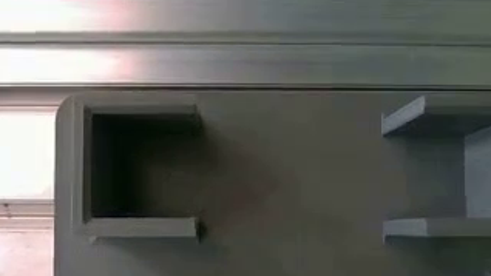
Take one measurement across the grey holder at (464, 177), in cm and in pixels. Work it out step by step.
Actual size ≈ 3.8 cm
Edges: (464, 96), (464, 236)
Size in pixels = 236 - 96 = 140 px
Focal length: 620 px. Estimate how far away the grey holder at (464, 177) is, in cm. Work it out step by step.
Depth = focal length × actual size / size in pixels = 620 × 3.8 / 140 = 16.8 cm
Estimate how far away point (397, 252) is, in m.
0.200
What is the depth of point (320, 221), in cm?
20.1
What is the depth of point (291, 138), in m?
0.202
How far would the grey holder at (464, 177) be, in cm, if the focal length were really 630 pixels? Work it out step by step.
Depth = focal length × actual size / size in pixels = 630 × 3.8 / 140 = 17.1 cm
